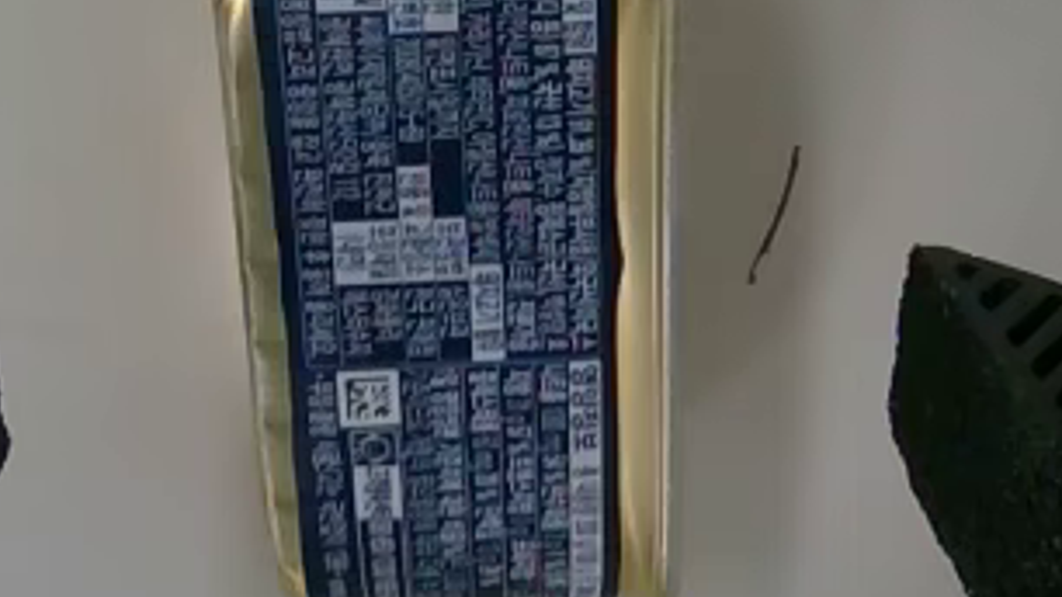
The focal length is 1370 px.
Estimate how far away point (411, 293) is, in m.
0.155
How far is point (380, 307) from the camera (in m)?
0.155
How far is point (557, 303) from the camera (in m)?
0.157
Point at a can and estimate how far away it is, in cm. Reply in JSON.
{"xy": [445, 32], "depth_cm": 14.8}
